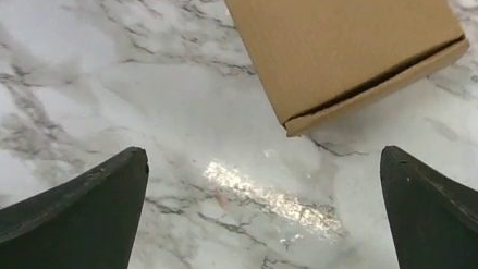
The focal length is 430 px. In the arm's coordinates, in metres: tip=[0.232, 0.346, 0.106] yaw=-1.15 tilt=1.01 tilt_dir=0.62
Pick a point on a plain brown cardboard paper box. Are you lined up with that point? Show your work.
Plain brown cardboard paper box: at (343, 16)
Where the gripper would land if lowered straight down: (323, 152)
Error right in the image ≈ 0.021 m
Error up in the image ≈ 0.063 m
Image right, in the arm's axes = (cos(yaw), sin(yaw)) = (cos(-1.15), sin(-1.15)) = (0.408, -0.913)
Image up, in the arm's axes = (-sin(yaw), cos(yaw)) = (0.913, 0.408)
Move = error right · image right + error up · image up = 0.021 · (0.408, -0.913) + 0.063 · (0.913, 0.408) = (0.066, 0.007) m
Goal = tip + move = (0.232, 0.346) + (0.066, 0.007) = (0.298, 0.353) m
Distance to move = √(0.066² + 0.007²) = 0.066 m
Lined up (within 0.02 m)? 0.066 ≥ 0.02, so no
